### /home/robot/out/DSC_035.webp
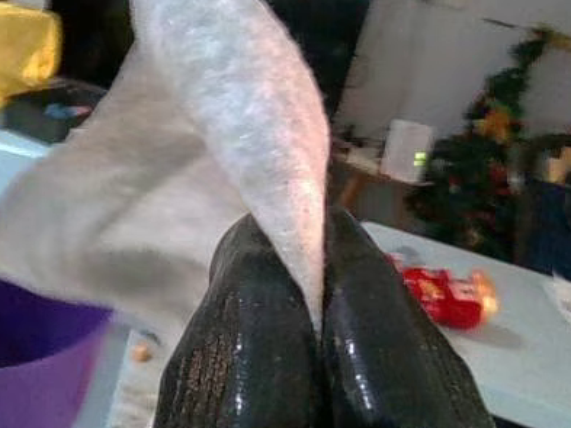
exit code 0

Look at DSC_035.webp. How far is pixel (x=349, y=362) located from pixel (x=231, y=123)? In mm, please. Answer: 32 mm
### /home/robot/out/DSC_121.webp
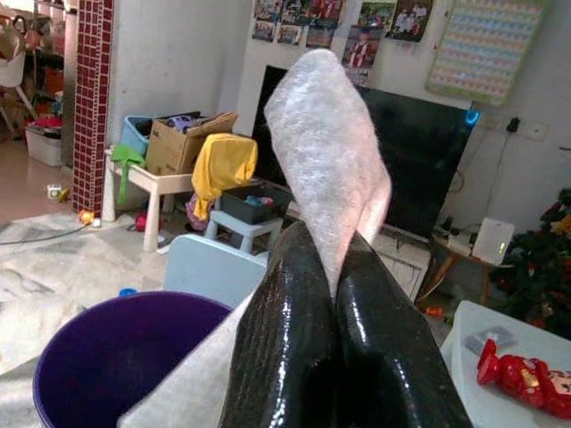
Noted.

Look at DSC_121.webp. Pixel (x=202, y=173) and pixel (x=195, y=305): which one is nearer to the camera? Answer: pixel (x=195, y=305)
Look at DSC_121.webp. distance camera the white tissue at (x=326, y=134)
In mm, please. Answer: 78 mm
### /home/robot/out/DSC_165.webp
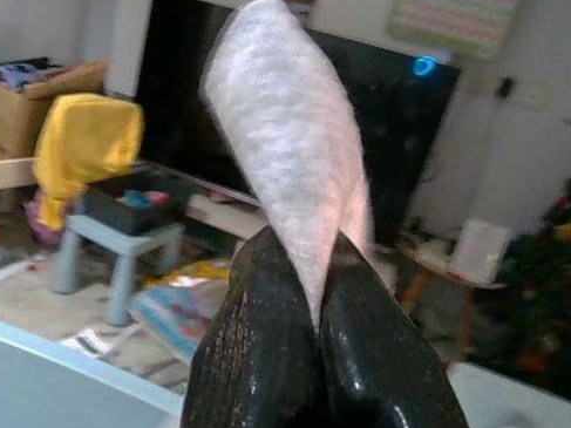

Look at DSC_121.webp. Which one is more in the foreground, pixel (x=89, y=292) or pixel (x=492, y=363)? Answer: pixel (x=492, y=363)
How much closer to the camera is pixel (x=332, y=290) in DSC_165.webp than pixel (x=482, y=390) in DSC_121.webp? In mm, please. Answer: 619 mm
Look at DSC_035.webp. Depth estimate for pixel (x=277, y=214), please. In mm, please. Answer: 69 mm
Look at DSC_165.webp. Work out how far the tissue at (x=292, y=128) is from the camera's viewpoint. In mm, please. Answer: 76 mm
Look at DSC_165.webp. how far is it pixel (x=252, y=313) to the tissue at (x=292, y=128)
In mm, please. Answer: 30 mm
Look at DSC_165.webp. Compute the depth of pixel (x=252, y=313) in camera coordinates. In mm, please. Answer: 62 mm
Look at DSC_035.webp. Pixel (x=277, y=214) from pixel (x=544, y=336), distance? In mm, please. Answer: 1091 mm
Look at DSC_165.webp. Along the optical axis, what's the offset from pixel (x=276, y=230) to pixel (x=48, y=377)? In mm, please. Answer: 324 mm
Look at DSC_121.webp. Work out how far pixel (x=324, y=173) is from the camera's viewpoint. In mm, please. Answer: 74 mm
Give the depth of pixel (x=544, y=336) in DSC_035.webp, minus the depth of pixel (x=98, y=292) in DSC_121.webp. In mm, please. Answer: -378 mm
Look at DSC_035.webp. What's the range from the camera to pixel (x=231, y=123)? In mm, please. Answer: 74 mm
